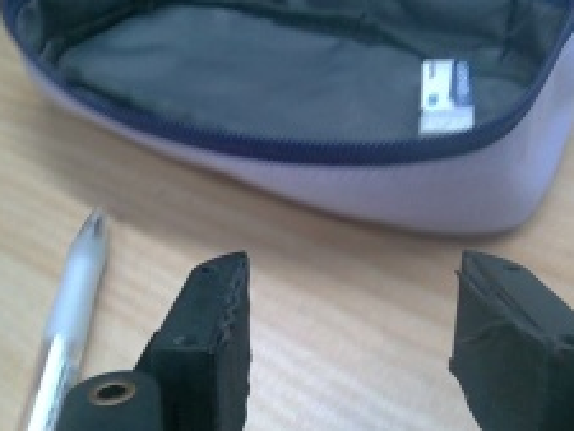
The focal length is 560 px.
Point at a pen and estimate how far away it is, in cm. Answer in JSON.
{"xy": [59, 330], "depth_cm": 15.6}
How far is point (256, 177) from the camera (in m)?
0.166
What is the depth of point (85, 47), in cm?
24.9
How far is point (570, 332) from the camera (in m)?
0.072
